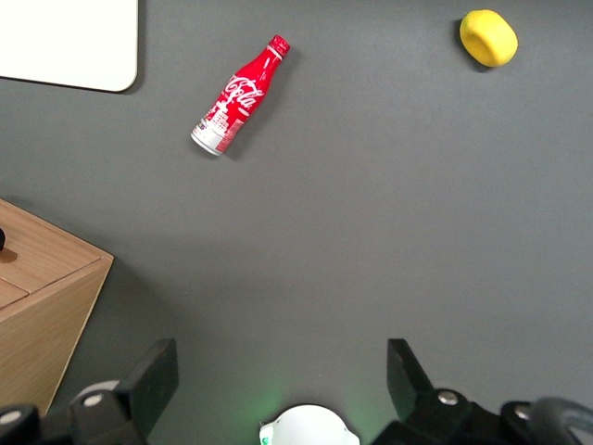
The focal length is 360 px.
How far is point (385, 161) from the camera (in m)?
0.554
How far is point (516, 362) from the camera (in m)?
0.630
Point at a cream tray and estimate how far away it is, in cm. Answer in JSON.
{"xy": [65, 42], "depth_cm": 52.4}
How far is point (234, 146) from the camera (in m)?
0.555
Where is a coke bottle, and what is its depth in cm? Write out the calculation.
Pixel: (237, 97)
Edge pixels: (203, 148), (283, 38)
Size in pixels = √((283 - 203)² + (148 - 38)²) = 136 px
True size ≈ 18.7 cm
Depth = focal length × true size / size in pixels = 360 × 18.7 / 136 = 49.5 cm
